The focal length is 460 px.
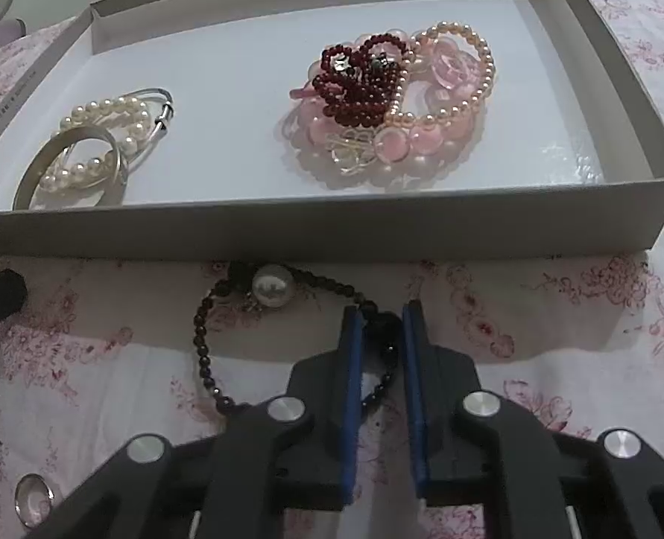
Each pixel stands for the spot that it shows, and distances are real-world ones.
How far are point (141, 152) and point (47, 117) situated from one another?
119mm

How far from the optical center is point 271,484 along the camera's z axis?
68 millimetres

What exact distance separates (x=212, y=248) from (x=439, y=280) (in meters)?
0.073

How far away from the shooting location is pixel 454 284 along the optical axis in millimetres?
135

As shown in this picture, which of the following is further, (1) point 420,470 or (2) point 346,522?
(2) point 346,522

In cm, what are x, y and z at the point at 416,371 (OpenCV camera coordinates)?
(1.8, 2.2, 9.5)

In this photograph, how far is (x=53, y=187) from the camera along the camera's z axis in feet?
0.640

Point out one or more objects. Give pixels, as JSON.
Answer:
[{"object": "black bracelet", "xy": [214, 356]}]

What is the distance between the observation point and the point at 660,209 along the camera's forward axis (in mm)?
104

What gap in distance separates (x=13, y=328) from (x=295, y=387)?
0.149m

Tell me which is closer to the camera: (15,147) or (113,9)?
(15,147)

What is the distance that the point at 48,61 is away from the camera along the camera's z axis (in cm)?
24.8

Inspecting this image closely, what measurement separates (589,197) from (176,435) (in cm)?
13.4

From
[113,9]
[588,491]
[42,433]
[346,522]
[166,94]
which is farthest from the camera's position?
[113,9]

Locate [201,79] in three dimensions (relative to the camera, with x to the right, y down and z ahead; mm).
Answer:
(-73, -100, 226)

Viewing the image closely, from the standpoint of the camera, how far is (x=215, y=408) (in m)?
0.130

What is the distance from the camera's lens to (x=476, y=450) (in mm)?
74

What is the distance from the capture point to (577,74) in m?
0.166
